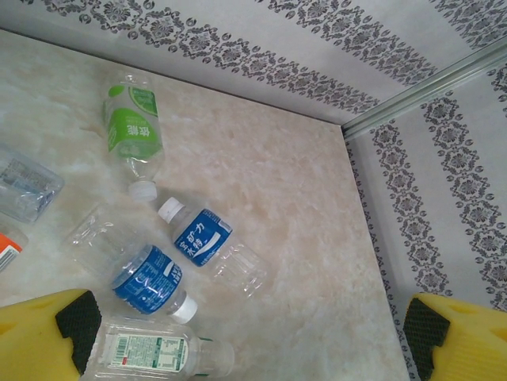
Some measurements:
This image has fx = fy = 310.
From the fingertips, the distance to the white ribbed cap @ <171, 206> comes to 12.5 inches.
